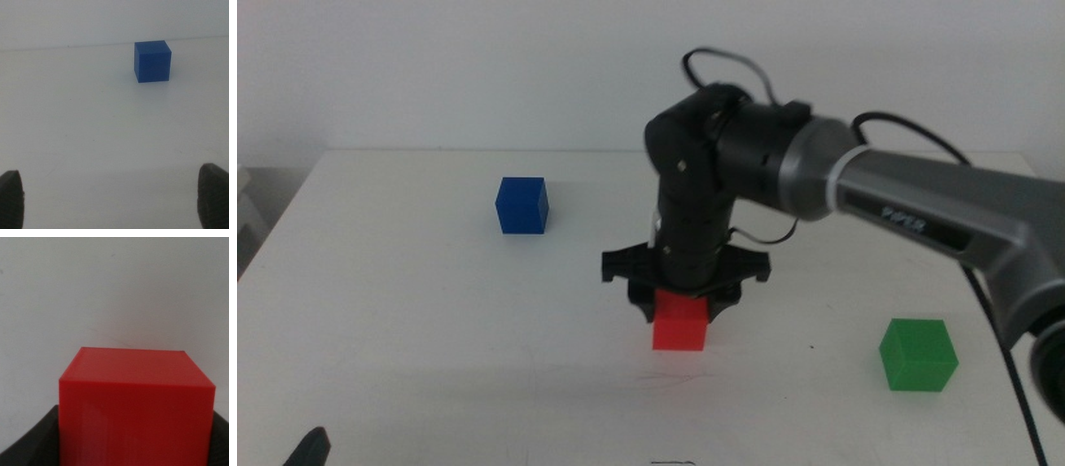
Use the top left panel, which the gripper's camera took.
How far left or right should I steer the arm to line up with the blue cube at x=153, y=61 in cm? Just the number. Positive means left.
-7.3
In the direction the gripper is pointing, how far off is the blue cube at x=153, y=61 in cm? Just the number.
34.3
